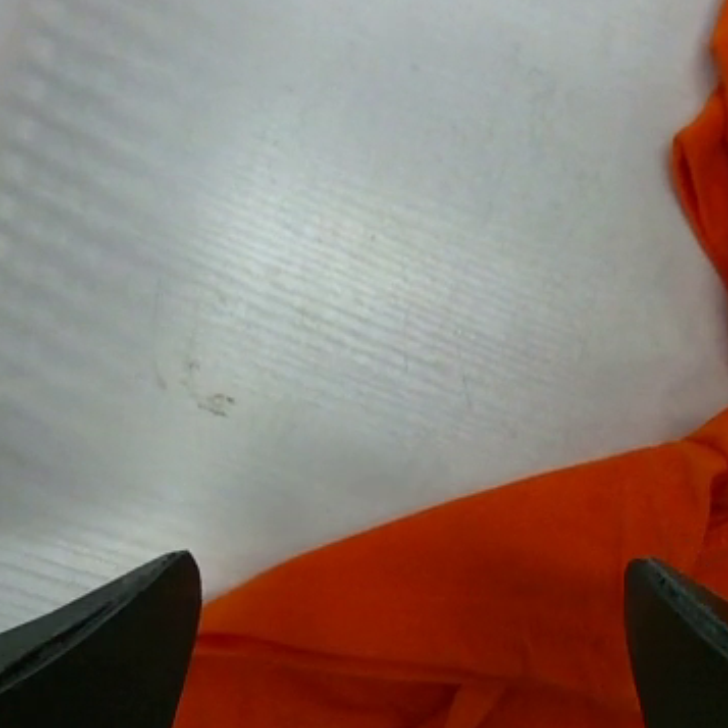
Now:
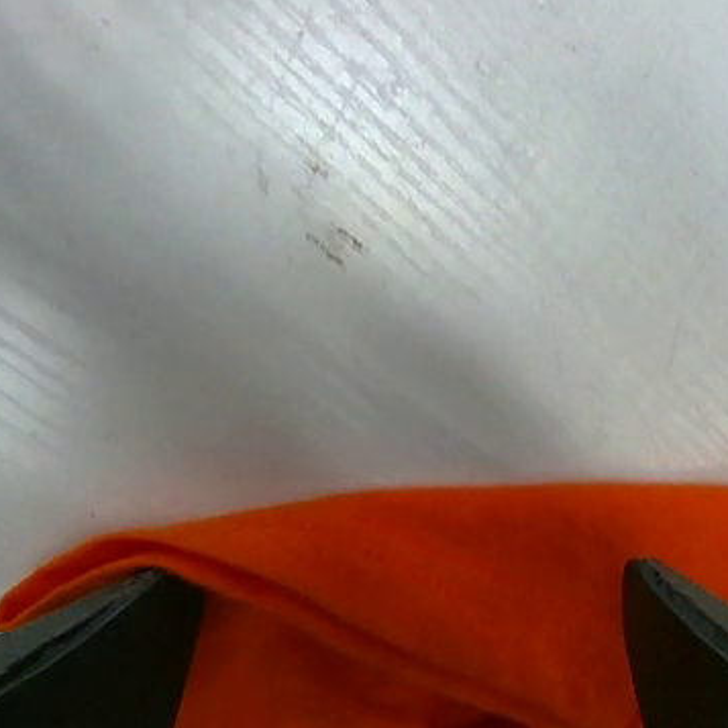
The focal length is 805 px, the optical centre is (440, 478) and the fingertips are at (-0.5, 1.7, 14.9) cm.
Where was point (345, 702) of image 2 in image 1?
[330, 710]
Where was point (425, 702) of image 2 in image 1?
[385, 695]
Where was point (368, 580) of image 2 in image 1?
[306, 613]
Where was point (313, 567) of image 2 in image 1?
[267, 615]
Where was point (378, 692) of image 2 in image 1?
[350, 696]
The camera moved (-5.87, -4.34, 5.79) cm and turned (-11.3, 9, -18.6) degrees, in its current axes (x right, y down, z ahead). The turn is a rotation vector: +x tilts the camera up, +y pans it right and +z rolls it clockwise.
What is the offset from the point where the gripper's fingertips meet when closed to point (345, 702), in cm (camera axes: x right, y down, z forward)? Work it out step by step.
Match in image 1: (330, 710)
Lens distortion: small
Without the rotation = (330, 710) rotated by (11.3, -9, 18.6) degrees = (160, 486)
Parallax in y = 486 − 702 = -216 px
Pixels from centre = 486 − 478 = 8 px
Depth = (focal length × move down − pixels from centre × move ahead) / parallax = (805 × (-4.34) − 8 × 5.79) / (-216) = (-3493.7 − 46.32) / (-216) = -3540.02 / (-216) = 16.4 cm
Right of the camera = (x − centre x) × depth / focal length = (345 − 440) × 16.4 / 805 = -1.9 cm
Down from the camera = (y − centre y) × depth / focal length = (702 − 478) × 16.4 / 805 = 4.6 cm
Offset = (right, down, depth) − fingertips = (-1.9, 4.6, 16.4) − (-0.5, 1.7, 14.9) = (-1.4, 2.9, 1.5) cm
Would the fingertips close on that exact spot? no
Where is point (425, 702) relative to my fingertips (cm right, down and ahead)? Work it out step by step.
Match in image 1: (385, 695)
Lens distortion: small
Without the rotation = (385, 695) rotated by (11.3, -9, 18.6) degrees = (219, 488)
Parallax in y = 488 − 702 = -214 px
Pixels from centre = 488 − 478 = 10 px
Depth = (focal length × move down − pixels from centre × move ahead) / parallax = (805 × (-4.34) − 10 × 5.79) / (-214) = (-3493.7 − 57.9) / (-214) = -3551.6 / (-214) = 16.6 cm
Right of the camera = (x − centre x) × depth / focal length = (425 − 440) × 16.6 / 805 = -0.3 cm
Down from the camera = (y − centre y) × depth / focal length = (702 − 478) × 16.6 / 805 = 4.6 cm
Offset = (right, down, depth) − fingertips = (-0.3, 4.6, 16.6) − (-0.5, 1.7, 14.9) = (0.2, 2.9, 1.7) cm
Would the fingertips close on that exact spot? no
